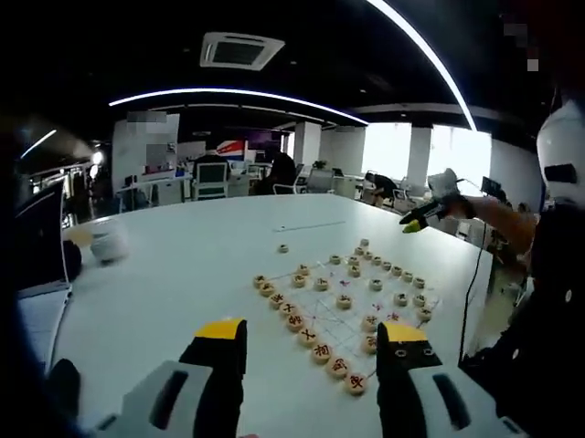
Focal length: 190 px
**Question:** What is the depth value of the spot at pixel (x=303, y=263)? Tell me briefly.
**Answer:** Close to 42.8 cm.

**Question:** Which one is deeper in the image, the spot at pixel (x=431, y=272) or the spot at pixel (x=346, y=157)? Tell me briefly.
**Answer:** The spot at pixel (x=346, y=157) is further away.

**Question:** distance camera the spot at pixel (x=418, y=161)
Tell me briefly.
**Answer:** The spot at pixel (x=418, y=161) sits about 386.5 cm away.

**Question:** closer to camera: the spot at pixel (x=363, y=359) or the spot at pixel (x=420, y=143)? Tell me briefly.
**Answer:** The spot at pixel (x=363, y=359) is nearer.

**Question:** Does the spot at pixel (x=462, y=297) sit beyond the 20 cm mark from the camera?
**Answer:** yep

